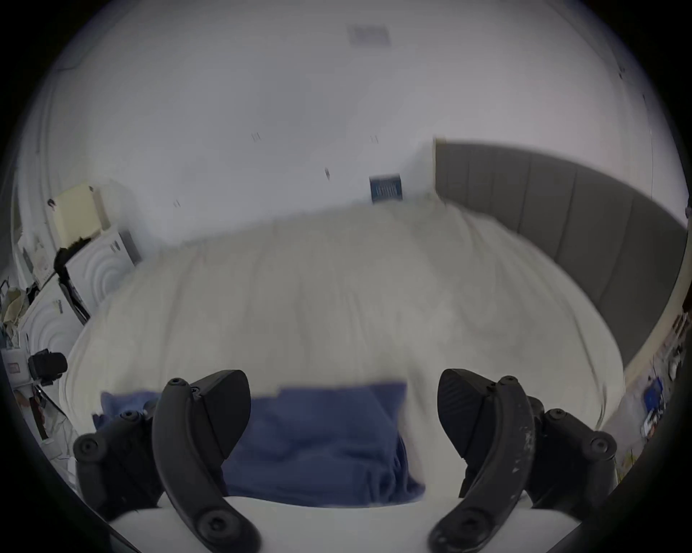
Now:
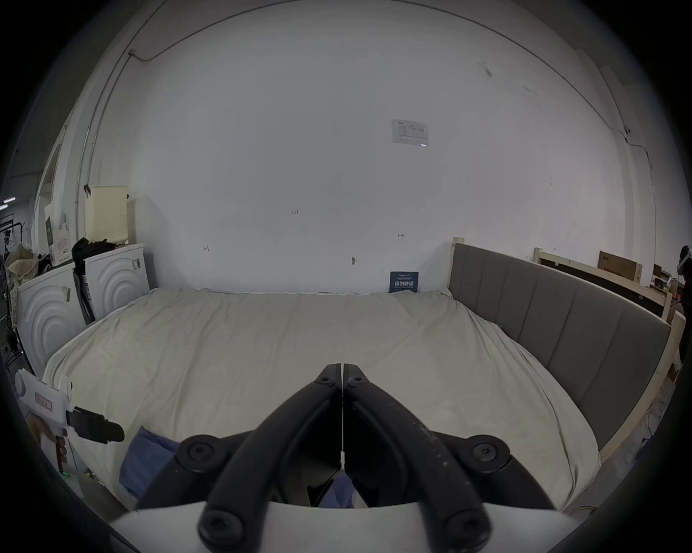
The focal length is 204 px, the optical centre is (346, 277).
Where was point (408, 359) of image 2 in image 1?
[396, 258]
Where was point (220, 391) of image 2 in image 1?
[198, 332]
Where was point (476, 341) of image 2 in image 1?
[471, 235]
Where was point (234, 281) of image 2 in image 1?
[210, 227]
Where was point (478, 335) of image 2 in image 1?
[473, 230]
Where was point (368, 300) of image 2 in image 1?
[348, 211]
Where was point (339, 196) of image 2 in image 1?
[300, 111]
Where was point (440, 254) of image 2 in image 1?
[421, 155]
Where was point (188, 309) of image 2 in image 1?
[168, 267]
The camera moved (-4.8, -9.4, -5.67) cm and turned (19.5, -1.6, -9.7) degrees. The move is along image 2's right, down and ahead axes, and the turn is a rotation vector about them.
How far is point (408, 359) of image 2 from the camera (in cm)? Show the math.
Same point in image 1: (396, 258)
Lens distortion: too large to triangulate
Depth by eye ≈ 55.8 cm
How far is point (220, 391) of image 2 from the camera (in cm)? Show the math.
Same point in image 1: (198, 332)
Lens distortion: too large to triangulate
Depth by eye ≈ 40.2 cm
